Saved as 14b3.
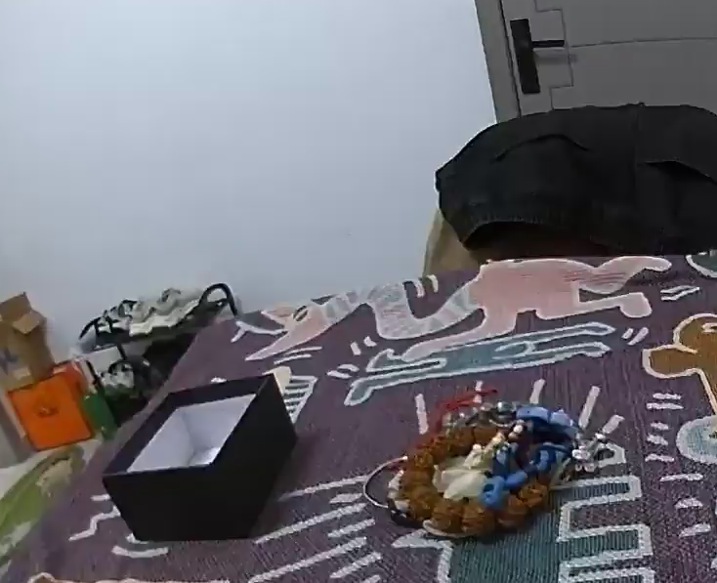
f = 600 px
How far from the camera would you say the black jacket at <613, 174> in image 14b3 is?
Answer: Roughly 76 centimeters
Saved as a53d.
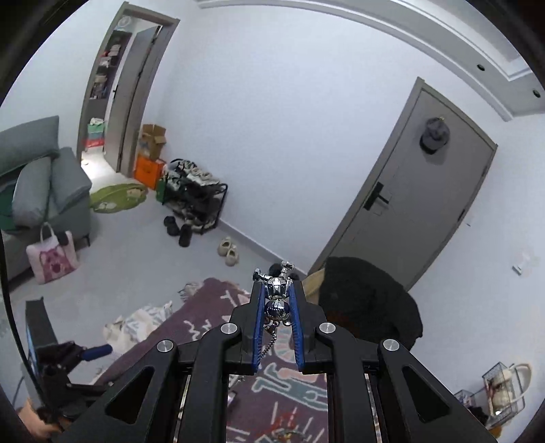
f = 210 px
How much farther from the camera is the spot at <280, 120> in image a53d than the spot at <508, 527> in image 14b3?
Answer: 120 centimeters
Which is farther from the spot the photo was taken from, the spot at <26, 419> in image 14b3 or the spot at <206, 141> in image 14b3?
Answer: The spot at <26, 419> in image 14b3
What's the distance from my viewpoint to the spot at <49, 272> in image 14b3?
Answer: Roughly 238 centimeters
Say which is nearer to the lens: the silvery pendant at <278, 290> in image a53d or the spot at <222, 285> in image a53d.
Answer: The silvery pendant at <278, 290> in image a53d
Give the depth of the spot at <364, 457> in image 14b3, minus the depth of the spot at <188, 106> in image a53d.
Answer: -130 centimeters
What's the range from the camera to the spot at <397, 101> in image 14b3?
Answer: Roughly 182 centimeters
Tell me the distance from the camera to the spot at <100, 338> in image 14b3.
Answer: Roughly 211 centimeters
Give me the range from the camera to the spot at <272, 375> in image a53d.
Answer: Roughly 42 centimeters
